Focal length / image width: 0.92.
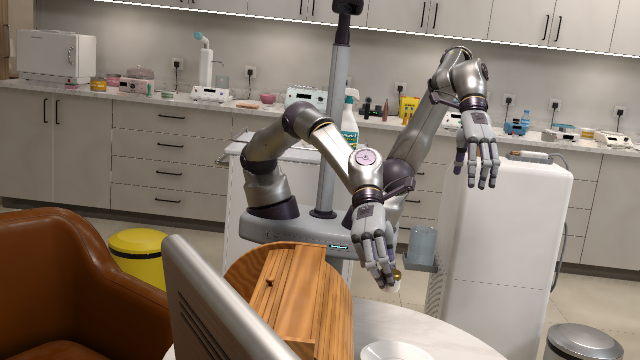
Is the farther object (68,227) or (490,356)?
(68,227)

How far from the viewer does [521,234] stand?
7.235 feet

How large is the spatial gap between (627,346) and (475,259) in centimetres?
136.7

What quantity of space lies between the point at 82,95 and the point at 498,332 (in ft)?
9.593

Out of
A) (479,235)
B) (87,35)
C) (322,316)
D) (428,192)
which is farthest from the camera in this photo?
(87,35)

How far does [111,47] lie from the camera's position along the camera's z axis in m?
4.303

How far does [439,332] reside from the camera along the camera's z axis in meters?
1.320

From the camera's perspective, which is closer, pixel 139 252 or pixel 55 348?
pixel 55 348

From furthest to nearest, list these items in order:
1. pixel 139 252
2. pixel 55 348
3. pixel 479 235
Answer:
1. pixel 139 252
2. pixel 479 235
3. pixel 55 348

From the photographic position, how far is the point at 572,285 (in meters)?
3.777

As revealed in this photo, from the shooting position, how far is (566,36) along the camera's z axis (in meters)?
3.808

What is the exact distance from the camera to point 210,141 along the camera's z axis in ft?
12.622

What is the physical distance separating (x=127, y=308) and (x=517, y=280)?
4.699 feet

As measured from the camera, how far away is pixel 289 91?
3.963 m

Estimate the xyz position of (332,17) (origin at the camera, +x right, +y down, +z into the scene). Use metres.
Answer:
(0.082, -1.065, 3.861)

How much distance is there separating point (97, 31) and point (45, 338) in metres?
3.137

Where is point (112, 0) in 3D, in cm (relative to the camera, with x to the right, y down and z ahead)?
(-138.6, -119.9, 393.2)

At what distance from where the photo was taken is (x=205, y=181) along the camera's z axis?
153.92 inches

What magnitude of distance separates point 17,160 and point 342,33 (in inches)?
120.78

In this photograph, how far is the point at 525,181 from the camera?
7.086ft

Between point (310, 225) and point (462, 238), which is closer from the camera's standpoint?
point (310, 225)

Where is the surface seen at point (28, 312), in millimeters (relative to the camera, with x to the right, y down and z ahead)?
(-805, 366, 1627)

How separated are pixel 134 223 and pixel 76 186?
0.453 m
